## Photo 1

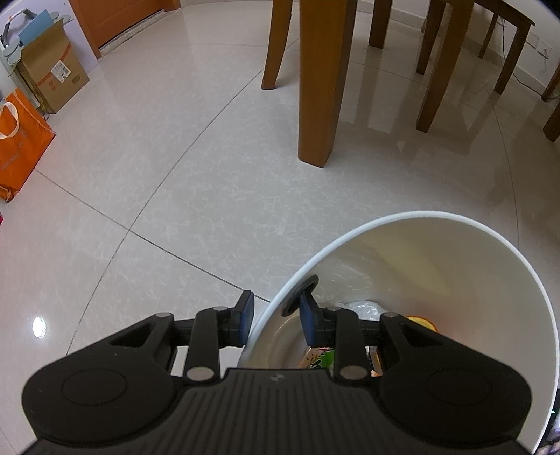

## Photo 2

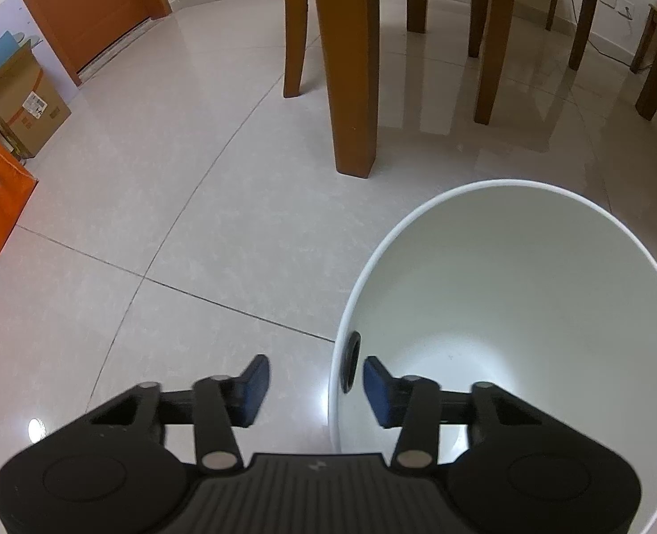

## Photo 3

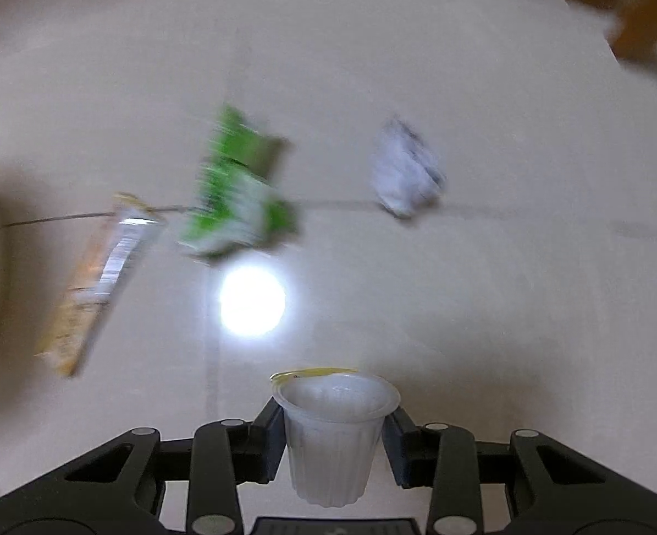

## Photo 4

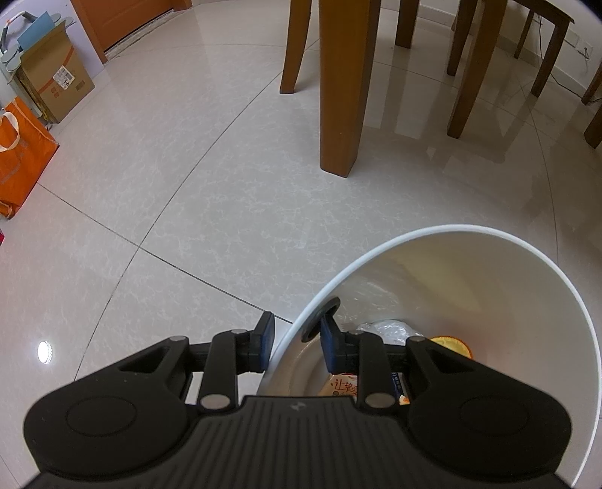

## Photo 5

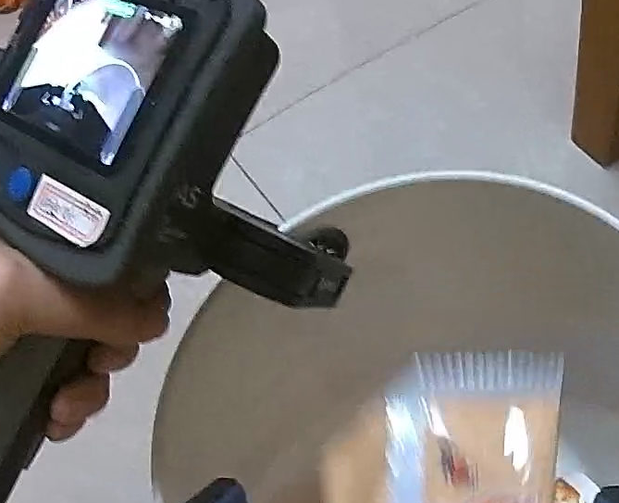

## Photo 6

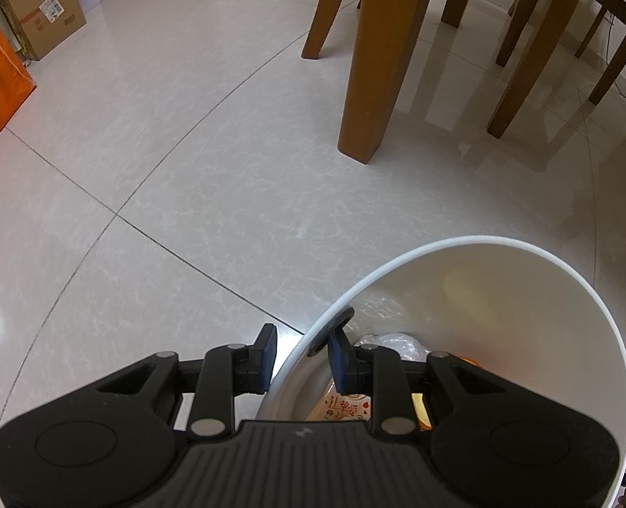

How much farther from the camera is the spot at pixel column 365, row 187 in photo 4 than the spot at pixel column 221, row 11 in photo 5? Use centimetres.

31.2 cm.

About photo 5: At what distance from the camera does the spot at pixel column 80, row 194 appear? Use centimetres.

About 16.6 cm.

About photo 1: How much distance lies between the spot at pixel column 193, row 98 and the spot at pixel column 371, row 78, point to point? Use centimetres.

About 50.4 cm.

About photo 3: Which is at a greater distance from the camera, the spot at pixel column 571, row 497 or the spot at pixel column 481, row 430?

The spot at pixel column 481, row 430.

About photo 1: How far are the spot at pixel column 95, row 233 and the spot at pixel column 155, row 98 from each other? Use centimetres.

About 42.9 cm.

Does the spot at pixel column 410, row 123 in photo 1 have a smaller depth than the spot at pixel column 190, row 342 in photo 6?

No.

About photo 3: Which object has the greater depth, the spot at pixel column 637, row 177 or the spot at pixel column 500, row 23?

The spot at pixel column 500, row 23.

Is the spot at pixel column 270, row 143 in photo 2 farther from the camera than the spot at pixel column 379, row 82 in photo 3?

Yes.

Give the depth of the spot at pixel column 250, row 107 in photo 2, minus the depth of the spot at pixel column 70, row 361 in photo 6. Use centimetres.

30.6 cm.

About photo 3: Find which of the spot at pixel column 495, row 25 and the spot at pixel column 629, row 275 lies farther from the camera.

The spot at pixel column 495, row 25.

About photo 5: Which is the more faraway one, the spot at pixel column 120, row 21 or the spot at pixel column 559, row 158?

The spot at pixel column 559, row 158.

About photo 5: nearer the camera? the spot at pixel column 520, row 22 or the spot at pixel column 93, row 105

The spot at pixel column 93, row 105.

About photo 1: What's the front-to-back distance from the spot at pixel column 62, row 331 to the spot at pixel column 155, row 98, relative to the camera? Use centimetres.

About 28.7 cm.

